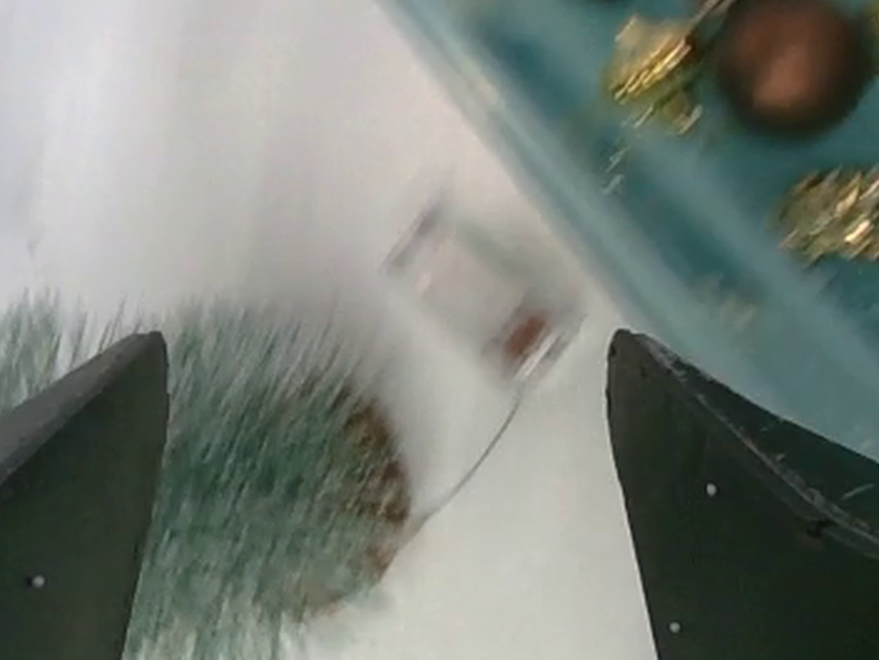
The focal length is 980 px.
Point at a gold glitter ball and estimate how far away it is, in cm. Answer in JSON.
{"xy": [842, 210], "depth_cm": 30.1}
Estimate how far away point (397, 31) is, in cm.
42.0
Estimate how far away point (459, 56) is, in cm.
30.6
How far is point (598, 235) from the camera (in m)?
0.27
